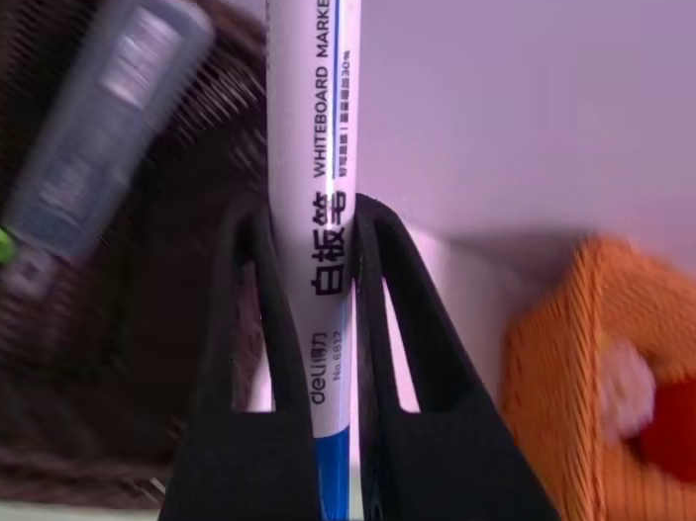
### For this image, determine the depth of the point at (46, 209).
Roughly 26.1 cm.

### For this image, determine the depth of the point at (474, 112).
Roughly 32.5 cm.

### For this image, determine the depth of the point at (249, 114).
Roughly 27.6 cm.

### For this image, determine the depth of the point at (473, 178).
Roughly 38.4 cm.

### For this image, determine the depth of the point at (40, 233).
Roughly 26.7 cm.

